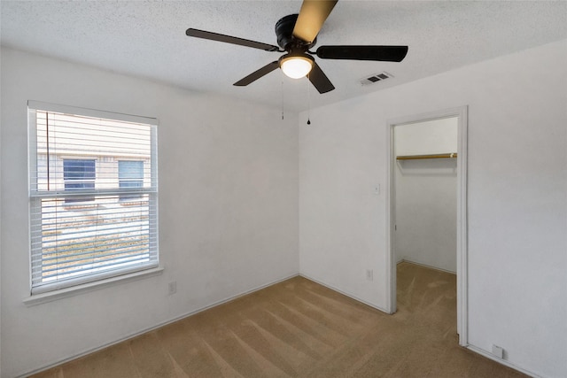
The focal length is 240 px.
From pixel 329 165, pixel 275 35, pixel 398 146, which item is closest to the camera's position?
pixel 275 35

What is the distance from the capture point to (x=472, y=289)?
214 centimetres

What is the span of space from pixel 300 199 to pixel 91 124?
2.67 meters

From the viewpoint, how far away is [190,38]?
171cm

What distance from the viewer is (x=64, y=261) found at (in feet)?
6.70

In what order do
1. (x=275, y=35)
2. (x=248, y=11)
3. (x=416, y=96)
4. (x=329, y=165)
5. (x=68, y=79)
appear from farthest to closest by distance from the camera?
(x=329, y=165) > (x=416, y=96) > (x=68, y=79) > (x=275, y=35) > (x=248, y=11)

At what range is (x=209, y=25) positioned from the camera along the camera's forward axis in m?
1.57

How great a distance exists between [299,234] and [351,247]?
933 millimetres

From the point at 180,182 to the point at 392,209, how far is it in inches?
94.1

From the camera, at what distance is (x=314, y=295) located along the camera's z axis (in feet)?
10.3

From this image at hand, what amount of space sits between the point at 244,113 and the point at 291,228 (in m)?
1.81

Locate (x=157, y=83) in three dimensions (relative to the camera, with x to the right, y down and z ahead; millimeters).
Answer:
(-1294, -1080, 2475)

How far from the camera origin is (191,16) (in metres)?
1.48

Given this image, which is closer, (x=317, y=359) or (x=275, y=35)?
(x=275, y=35)

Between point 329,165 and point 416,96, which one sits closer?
point 416,96

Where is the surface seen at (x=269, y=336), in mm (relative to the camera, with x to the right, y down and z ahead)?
(-133, 1432, 2338)

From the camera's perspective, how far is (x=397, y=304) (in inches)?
114

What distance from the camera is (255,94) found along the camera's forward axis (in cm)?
289

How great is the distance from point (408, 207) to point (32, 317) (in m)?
4.78

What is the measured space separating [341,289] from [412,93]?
249cm

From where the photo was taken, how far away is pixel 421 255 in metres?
4.07

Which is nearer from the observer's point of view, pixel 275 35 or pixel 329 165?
pixel 275 35

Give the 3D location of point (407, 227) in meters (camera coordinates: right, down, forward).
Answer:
(2.16, 0.68, 4.21)
